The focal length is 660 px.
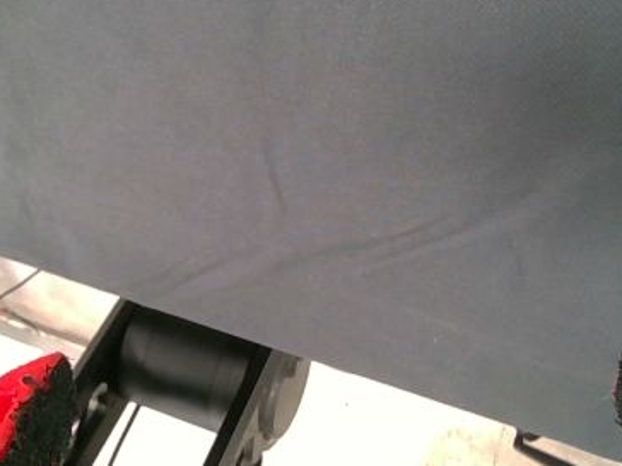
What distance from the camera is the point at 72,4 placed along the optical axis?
20.1cm

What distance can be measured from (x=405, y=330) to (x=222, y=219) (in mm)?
79

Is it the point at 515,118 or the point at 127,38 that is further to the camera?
the point at 127,38

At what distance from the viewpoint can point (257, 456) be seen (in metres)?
0.598

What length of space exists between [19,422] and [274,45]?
0.134 metres

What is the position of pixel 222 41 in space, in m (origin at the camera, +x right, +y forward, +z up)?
(-0.026, 0.191, 0.056)

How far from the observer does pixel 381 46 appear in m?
0.175

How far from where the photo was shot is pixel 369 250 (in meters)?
0.226

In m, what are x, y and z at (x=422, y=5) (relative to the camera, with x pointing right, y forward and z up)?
(0.028, 0.164, 0.057)

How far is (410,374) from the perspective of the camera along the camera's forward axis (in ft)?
0.861

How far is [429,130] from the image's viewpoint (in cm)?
18.7

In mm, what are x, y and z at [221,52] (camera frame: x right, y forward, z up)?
(-27, 194, 54)

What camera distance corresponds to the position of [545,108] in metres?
0.170

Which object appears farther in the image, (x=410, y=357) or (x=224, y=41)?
(x=410, y=357)

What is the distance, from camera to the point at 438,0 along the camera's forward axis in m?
0.162

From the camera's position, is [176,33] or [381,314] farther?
[381,314]

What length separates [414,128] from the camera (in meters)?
0.188

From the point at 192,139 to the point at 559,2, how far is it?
4.78 inches

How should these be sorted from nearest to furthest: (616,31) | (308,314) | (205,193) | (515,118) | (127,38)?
(616,31), (515,118), (127,38), (205,193), (308,314)

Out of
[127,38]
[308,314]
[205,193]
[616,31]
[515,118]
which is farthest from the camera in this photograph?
[308,314]

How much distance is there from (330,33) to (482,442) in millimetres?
1793

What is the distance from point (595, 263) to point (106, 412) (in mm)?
541

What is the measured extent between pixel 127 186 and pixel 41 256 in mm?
84
